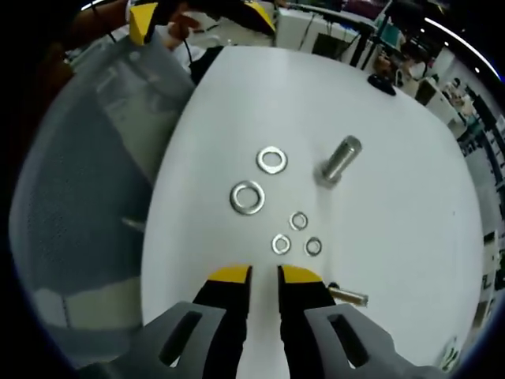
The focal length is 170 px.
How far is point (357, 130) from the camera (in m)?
0.22
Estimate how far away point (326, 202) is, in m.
0.17
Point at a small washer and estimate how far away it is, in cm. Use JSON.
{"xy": [272, 170], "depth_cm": 18.1}
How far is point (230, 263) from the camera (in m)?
0.14
